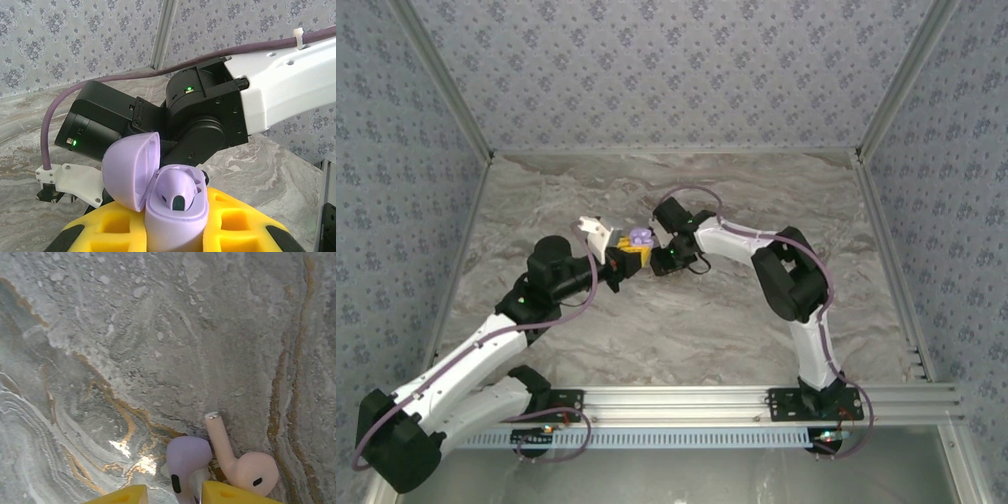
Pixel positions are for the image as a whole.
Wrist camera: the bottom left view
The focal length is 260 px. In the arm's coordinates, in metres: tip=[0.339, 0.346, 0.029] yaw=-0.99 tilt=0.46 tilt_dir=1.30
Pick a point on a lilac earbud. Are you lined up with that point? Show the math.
Lilac earbud: pixel (184, 466)
Where the gripper would land: (174, 495)
Error right in the image ≈ 0.004 m
Error up in the image ≈ 0.012 m
Image right, in the arm's axes = (cos(yaw), sin(yaw)) = (cos(-0.99), sin(-0.99)) = (0.549, -0.836)
Image up, in the arm's axes = (-sin(yaw), cos(yaw)) = (0.836, 0.549)
Move = error right × image right + error up × image up = 0.004 × (0.549, -0.836) + 0.012 × (0.836, 0.549) = (0.012, 0.003) m
New position = tip + move = (0.339, 0.346) + (0.012, 0.003) = (0.351, 0.349) m
Length of the move = √(0.012² + 0.003²) = 0.012 m
Lined up (within 0.02 m)? 0.012 < 0.02, so yes
